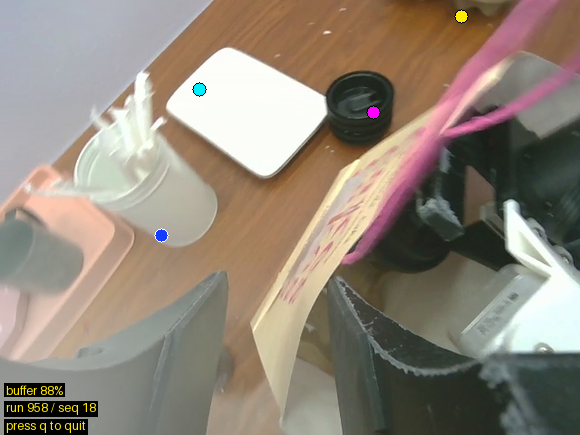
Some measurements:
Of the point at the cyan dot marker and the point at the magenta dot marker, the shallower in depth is the point at the magenta dot marker.
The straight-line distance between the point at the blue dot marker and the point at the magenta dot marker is 0.32 meters.
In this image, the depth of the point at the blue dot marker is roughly 0.47 meters.
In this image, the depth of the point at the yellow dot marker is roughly 0.55 meters.
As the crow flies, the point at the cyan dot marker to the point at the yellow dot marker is 0.43 meters.
